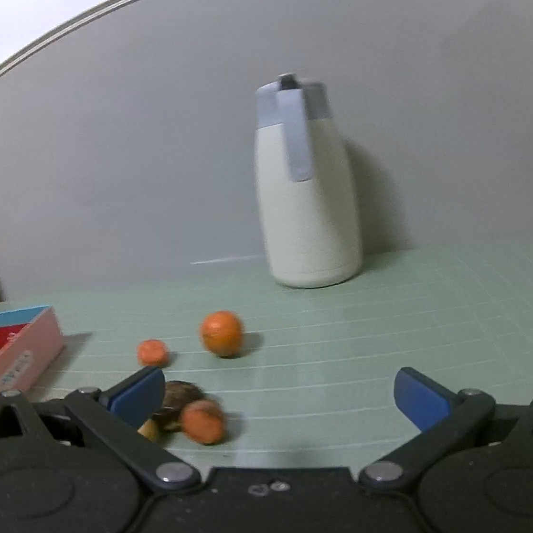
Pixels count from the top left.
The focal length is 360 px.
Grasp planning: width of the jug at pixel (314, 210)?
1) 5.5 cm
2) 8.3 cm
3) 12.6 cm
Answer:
3
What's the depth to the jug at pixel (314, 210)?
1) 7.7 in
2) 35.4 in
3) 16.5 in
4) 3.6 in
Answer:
3
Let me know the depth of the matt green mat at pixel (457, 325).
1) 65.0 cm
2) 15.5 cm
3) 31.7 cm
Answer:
3
